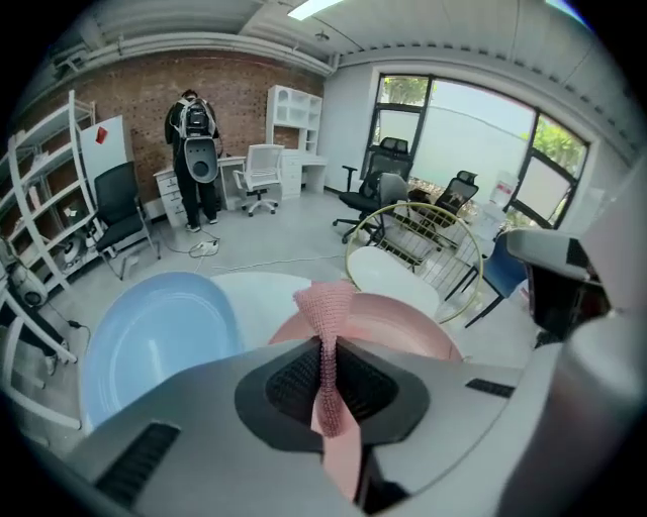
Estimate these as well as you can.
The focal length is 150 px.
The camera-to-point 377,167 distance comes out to 1.61 m.
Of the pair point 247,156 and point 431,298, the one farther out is point 247,156.
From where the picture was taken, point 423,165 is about 1.96 m away.
